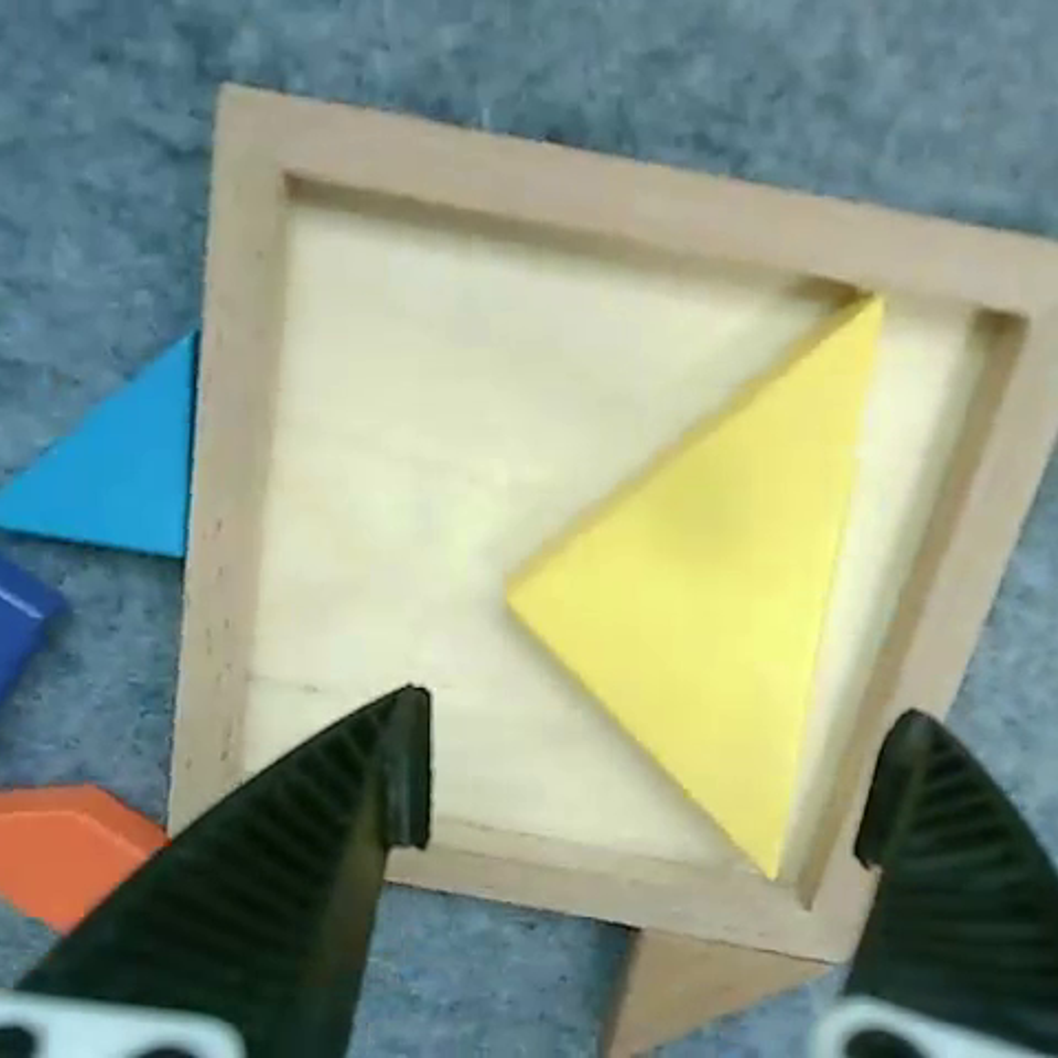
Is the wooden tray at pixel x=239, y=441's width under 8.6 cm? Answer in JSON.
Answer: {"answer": false}
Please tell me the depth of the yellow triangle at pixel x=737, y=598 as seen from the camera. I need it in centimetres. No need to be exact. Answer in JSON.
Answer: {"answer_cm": 15}
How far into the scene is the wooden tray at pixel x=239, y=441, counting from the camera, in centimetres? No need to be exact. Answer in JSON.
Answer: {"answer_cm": 15}
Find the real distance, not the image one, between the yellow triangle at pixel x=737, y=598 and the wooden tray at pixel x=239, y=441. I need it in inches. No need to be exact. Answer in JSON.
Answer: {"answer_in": 3}
